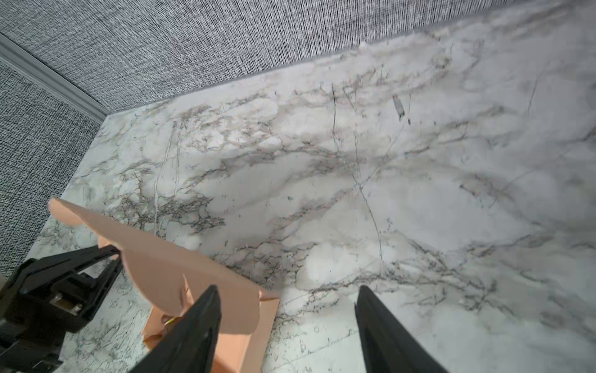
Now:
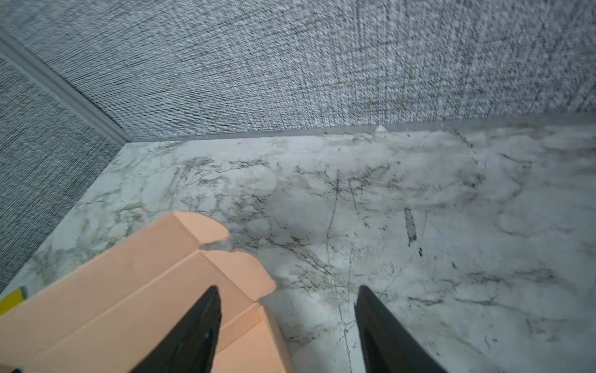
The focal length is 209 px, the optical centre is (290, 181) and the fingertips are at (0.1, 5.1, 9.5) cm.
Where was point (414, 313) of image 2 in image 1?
[410, 160]
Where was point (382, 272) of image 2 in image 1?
[382, 143]
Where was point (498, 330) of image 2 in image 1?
[468, 152]
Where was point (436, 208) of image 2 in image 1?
[417, 89]
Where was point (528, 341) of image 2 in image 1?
[489, 151]
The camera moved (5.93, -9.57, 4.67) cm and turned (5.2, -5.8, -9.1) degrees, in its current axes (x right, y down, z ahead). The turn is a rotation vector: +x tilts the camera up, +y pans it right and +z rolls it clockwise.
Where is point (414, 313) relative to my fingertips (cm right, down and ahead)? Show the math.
Same point in image 1: (410, 160)
Lens distortion: small, but non-square pixels can throw off triangulation
Estimated depth ≈ 20.7 cm
Right of the camera ≈ 12.4 cm
Down from the camera ≈ 12.3 cm
Offset = (right, down, depth) − fingertips = (12.4, 12.3, 20.7) − (0.1, 5.1, 9.5) = (12.3, 7.2, 11.2) cm
Between the fingers? no
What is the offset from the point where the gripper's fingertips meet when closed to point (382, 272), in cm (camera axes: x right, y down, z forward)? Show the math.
Same point in image 1: (382, 143)
Lens distortion: small, but non-square pixels can throw off triangulation
Estimated depth ≈ 23.5 cm
Right of the camera ≈ 10.5 cm
Down from the camera ≈ 9.6 cm
Offset = (right, down, depth) − fingertips = (10.5, 9.6, 23.5) − (0.1, 5.1, 9.5) = (10.4, 4.5, 14.0) cm
Between the fingers? no
